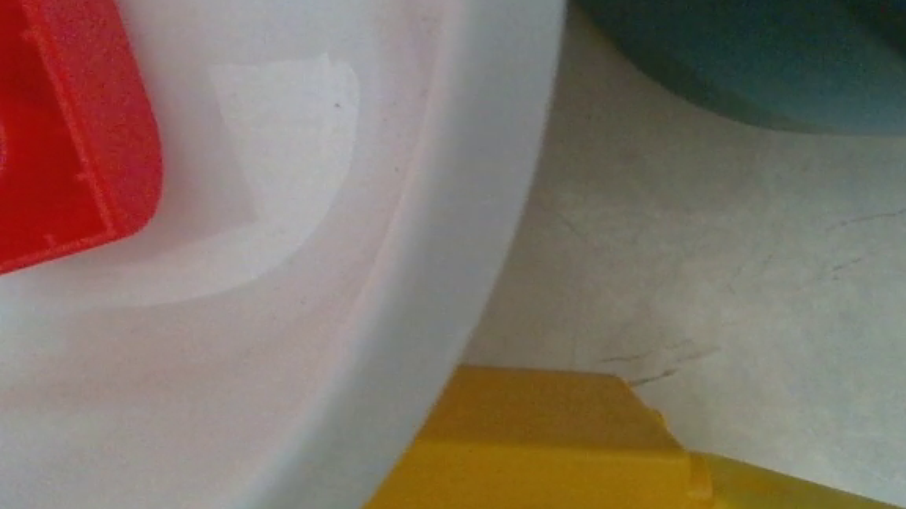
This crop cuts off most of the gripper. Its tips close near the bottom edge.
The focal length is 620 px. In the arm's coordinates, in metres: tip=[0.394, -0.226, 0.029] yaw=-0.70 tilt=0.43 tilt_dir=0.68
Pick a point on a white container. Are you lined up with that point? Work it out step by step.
White container: at (217, 377)
Going straight down, the gripper lands at: (499, 486)
Offset right in the image ≈ -0.043 m
Offset up in the image ≈ 0.016 m
Image right, in the arm's axes = (cos(yaw), sin(yaw)) = (cos(-0.70), sin(-0.70)) = (0.765, -0.644)
Image up, in the arm's axes = (-sin(yaw), cos(yaw)) = (0.644, 0.765)
Move = offset right * image right + offset up * image up = -0.043 * (0.765, -0.644) + 0.016 * (0.644, 0.765) = (-0.023, 0.040) m
Target = tip + move = (0.394, -0.226) + (-0.023, 0.040) = (0.371, -0.186) m
Distance to move = sqrt((-0.023)^2 + 0.040^2) = 0.046 m
Lined up (within 0.02 m)? 0.046 >= 0.02, so no
